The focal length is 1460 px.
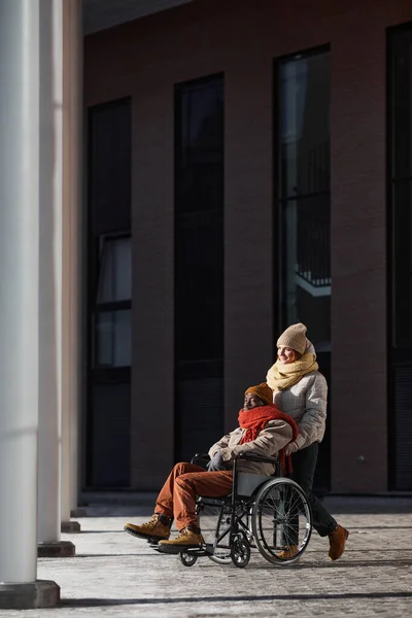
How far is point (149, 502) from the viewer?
26.1 metres

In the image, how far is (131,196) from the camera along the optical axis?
31.0 metres

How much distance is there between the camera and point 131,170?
31094mm

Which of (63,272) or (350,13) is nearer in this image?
(63,272)

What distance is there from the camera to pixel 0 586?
7.89m

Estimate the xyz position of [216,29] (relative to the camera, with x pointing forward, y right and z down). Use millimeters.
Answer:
(29203, 216, -5589)

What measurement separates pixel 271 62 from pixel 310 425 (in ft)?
58.5

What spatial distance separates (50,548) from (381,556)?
2.67 m

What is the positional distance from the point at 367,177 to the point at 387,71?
1.91 m

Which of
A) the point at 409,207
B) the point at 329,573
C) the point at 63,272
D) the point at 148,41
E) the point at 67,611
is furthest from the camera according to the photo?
the point at 148,41

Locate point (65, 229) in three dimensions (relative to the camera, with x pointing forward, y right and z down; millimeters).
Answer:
(15039, -1447, -822)

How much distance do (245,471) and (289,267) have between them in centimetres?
1704

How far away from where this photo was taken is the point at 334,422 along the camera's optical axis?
26.0 metres

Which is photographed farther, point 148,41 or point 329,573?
point 148,41

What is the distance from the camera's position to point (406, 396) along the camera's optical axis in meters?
25.2

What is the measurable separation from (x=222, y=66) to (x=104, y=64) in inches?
153

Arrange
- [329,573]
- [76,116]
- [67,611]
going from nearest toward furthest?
[67,611]
[329,573]
[76,116]

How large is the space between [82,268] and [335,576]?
72.9ft

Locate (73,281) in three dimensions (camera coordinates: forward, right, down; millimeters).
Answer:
(17750, -1608, -332)

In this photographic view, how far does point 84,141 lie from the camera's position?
3212 centimetres

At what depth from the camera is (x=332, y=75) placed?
26656 mm

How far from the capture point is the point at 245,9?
93.9ft

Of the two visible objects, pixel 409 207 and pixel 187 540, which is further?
pixel 409 207
